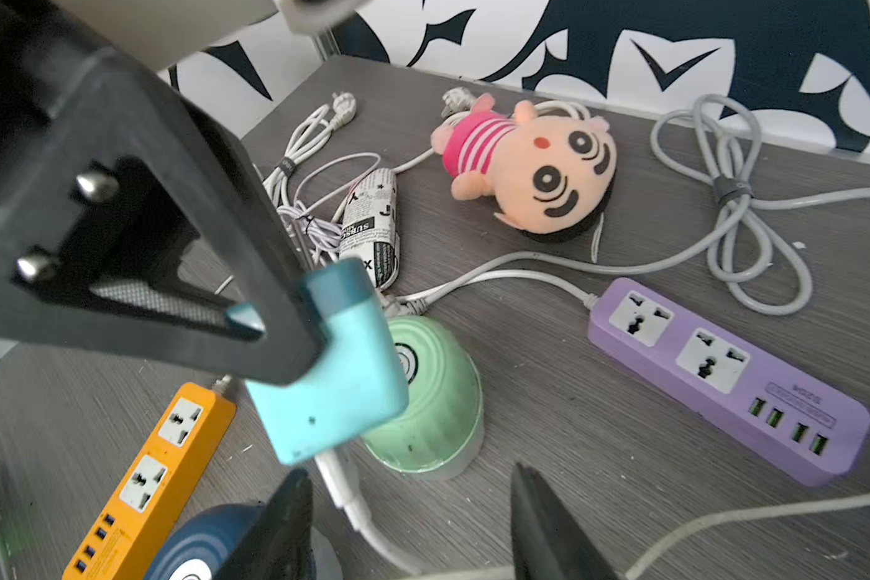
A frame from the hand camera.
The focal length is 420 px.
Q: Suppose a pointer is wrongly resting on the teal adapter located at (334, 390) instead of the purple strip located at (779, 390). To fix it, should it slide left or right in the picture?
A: right
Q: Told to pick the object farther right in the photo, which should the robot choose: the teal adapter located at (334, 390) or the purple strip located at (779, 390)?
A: the purple strip
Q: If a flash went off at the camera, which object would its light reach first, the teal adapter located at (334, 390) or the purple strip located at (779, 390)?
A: the teal adapter
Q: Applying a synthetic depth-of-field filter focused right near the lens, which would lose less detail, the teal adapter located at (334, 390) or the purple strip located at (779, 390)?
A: the teal adapter
